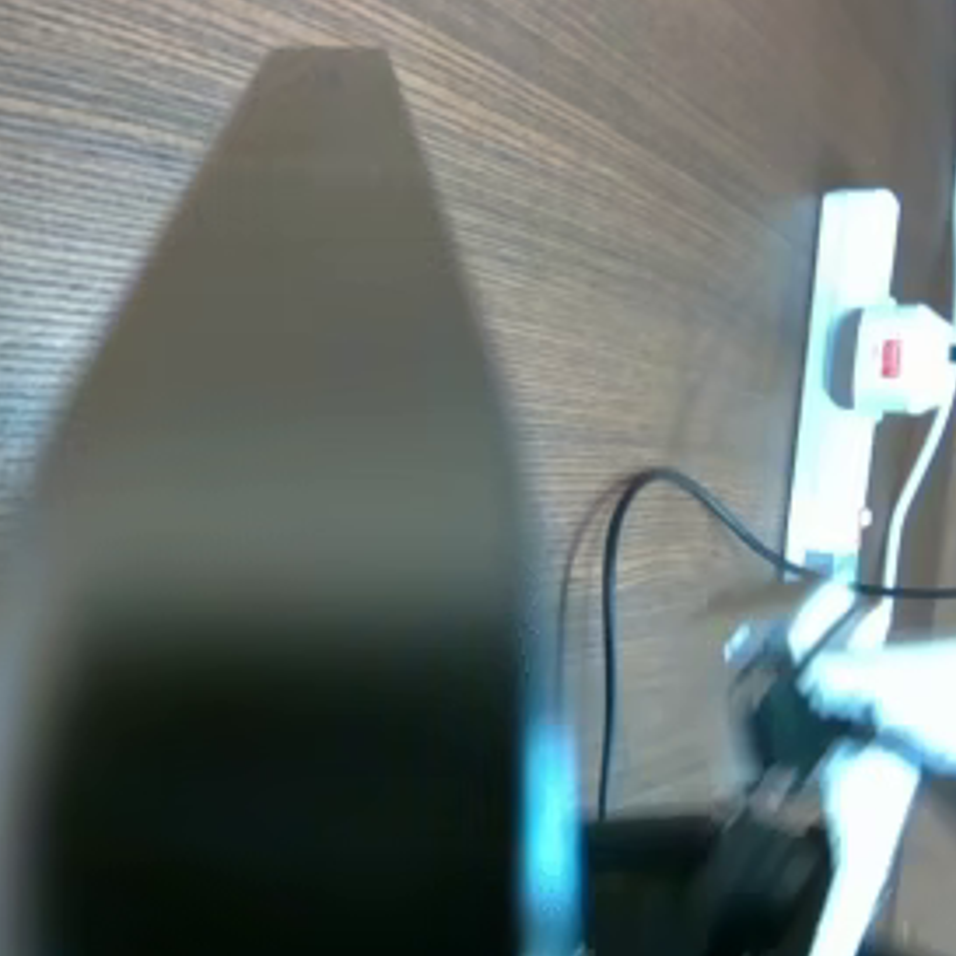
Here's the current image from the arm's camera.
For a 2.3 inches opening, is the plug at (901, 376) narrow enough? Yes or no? Yes.
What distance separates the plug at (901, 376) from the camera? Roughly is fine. 20 inches.
